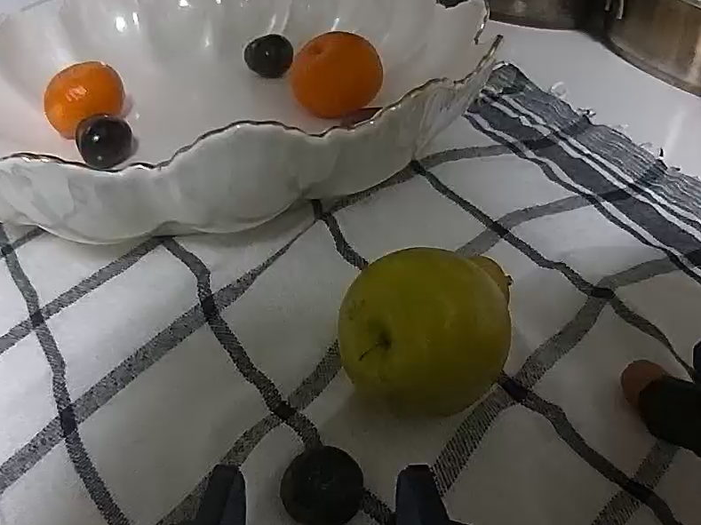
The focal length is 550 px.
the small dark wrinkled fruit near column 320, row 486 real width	2.2 centimeters
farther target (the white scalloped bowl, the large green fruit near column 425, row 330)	the white scalloped bowl
